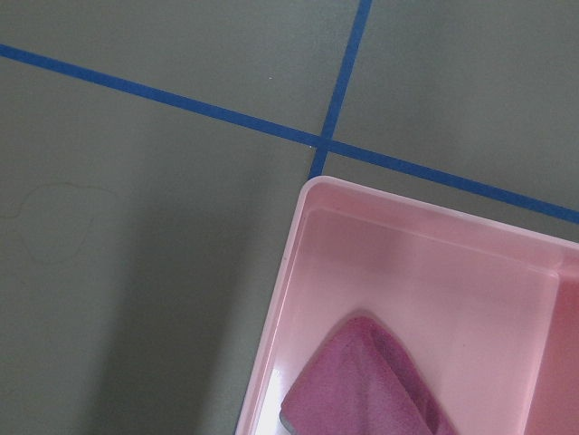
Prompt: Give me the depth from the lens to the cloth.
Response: 32.6 cm from the camera.

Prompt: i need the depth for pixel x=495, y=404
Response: 34.6 cm.

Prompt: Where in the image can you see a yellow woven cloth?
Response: I can't tell, because I don't see any yellow woven cloth.

